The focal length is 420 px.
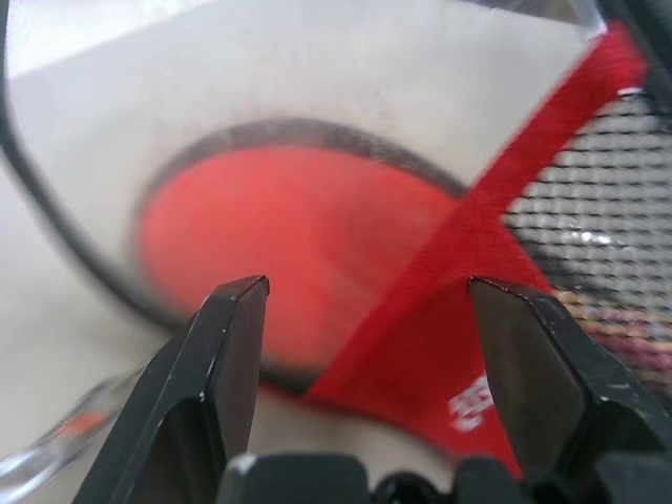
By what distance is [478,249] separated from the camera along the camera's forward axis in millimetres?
98

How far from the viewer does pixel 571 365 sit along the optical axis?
0.208 ft

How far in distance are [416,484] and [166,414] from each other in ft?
0.12

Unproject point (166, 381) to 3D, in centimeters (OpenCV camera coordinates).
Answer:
(-2.6, 2.0, 6.3)

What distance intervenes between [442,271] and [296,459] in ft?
0.19

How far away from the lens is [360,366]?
0.11 metres

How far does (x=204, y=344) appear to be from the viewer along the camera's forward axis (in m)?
0.07

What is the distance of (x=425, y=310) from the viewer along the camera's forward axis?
0.331 feet

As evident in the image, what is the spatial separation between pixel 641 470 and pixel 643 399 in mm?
11

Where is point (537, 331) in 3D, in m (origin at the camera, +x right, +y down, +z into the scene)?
(0.035, 0.013, 0.072)

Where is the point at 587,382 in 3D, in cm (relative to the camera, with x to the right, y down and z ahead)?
(3.8, 1.9, 6.1)

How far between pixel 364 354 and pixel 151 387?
0.188 ft

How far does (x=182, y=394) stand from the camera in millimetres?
60

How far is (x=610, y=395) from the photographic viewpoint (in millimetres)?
59

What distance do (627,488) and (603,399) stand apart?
12 millimetres

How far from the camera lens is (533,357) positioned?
0.237ft

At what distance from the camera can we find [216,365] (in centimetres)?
6.5

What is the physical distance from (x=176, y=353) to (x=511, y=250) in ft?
0.25
